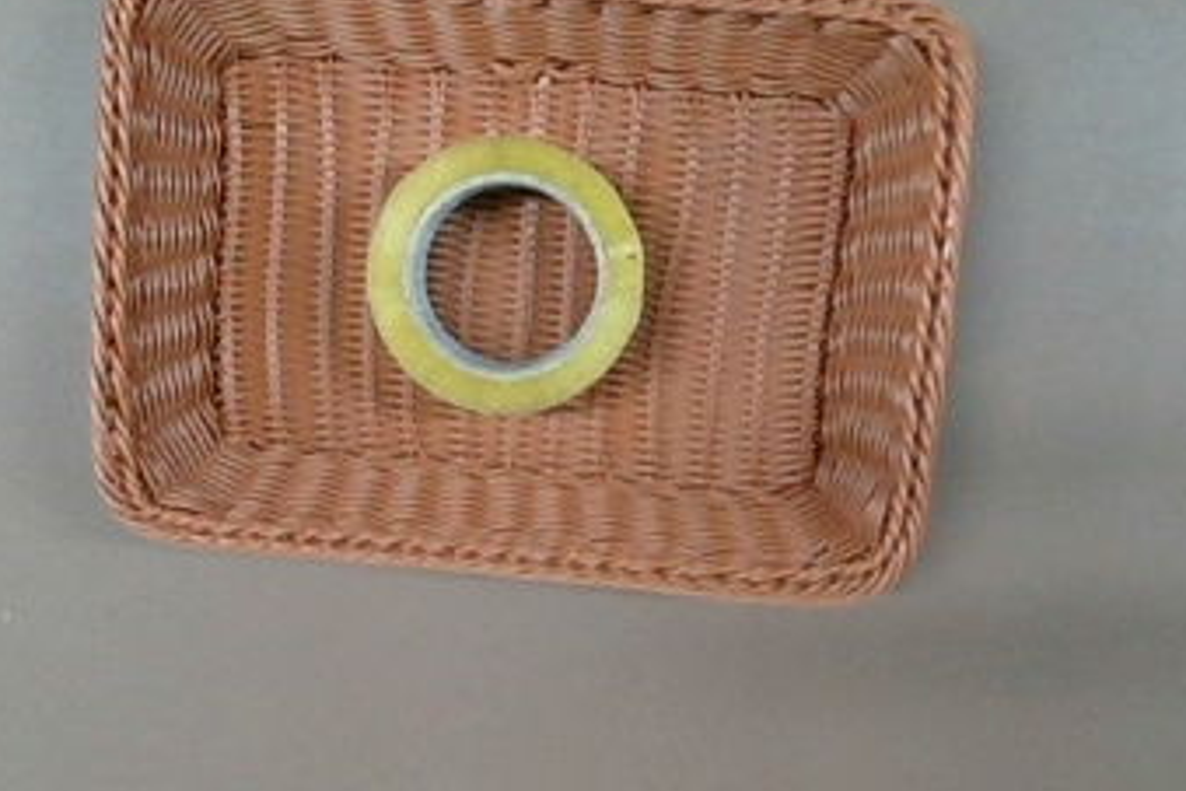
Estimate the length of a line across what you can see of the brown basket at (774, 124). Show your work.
Real size: about 34.4 cm
Edges: (99, 224), (949, 306)
Apparent size = sqrt((949 - 99)^2 + (306 - 224)^2) = 854 px
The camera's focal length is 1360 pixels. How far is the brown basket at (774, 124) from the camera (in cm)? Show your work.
Depth = focal length * real size / apparent size = 1360 * 34.4 / 854 = 54.8 cm
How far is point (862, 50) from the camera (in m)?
0.549
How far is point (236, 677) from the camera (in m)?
0.641
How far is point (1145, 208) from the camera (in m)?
0.597
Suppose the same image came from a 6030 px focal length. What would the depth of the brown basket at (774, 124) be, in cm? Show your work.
Depth = focal length * real size / apparent size = 6030 * 34.4 / 854 = 242.9 cm
